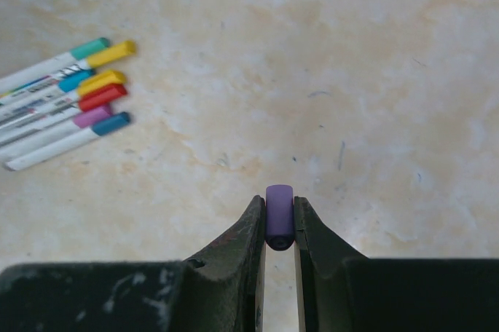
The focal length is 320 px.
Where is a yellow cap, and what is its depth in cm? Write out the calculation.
Position in the image: (121, 49)
Opposite edges: (87, 62), (135, 45)
Size in the image = √((135 − 87)² + (62 − 45)²) = 51 px
Actual size ≈ 4.4 cm
Depth = focal length × actual size / size in the image = 320 × 4.4 / 51 = 27.6 cm
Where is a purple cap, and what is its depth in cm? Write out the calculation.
Position in the image: (89, 117)
Opposite edges: (75, 124), (110, 108)
Size in the image = √((110 − 75)² + (124 − 108)²) = 38 px
Actual size ≈ 3.4 cm
Depth = focal length × actual size / size in the image = 320 × 3.4 / 38 = 28.6 cm
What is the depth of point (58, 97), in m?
0.276
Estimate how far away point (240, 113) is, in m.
0.271
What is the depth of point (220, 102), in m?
0.273
